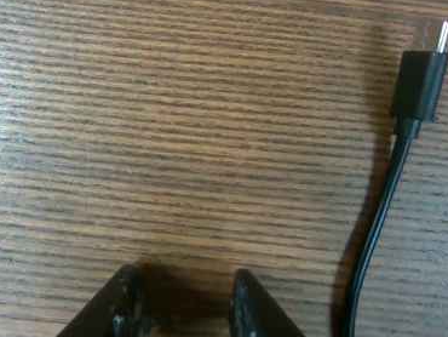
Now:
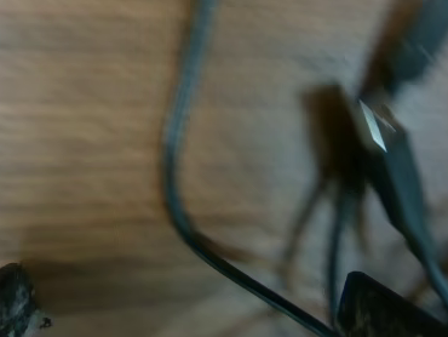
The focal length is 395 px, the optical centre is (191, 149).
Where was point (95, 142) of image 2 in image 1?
[277, 278]
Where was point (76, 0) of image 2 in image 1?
[277, 149]
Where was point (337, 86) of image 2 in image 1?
out of view
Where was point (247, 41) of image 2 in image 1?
[431, 193]
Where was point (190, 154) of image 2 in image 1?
[367, 299]
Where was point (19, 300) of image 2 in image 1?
on the gripper
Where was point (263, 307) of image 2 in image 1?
out of view
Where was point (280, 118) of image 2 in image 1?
out of view
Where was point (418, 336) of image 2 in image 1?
on the gripper
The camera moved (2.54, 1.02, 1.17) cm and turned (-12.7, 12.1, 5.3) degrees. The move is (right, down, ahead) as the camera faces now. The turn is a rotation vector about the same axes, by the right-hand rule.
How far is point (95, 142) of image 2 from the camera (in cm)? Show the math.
Same point in image 1: (277, 278)
Lens distortion: small
Without the rotation = (277, 278) rotated by (12.7, -12.1, -5.3) degrees = (197, 180)
Parallax in x = 197 - 95 = 102 px
Pixels from centre = 197 - 191 = 6 px
Depth = (focal length * move right - pixels from centre * move ahead) / parallax = (395 * 2.54 - 6 * 1.17) / 102 = (1003.3 - 7.02) / 102 = 996.28 / 102 = 9.8 cm
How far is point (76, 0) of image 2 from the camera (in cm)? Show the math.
Same point in image 1: (277, 149)
Lens distortion: small
Without the rotation = (277, 149) rotated by (12.7, -12.1, -5.3) degrees = (189, 57)
Parallax in x = 189 - 76 = 113 px
Pixels from centre = 189 - 191 = -2 px
Depth = (focal length * move right - pixels from centre * move ahead) / parallax = (395 * 2.54 - (-2) * 1.17) / 113 = (1003.3 - (-2.34)) / 113 = 1005.64 / 113 = 8.9 cm
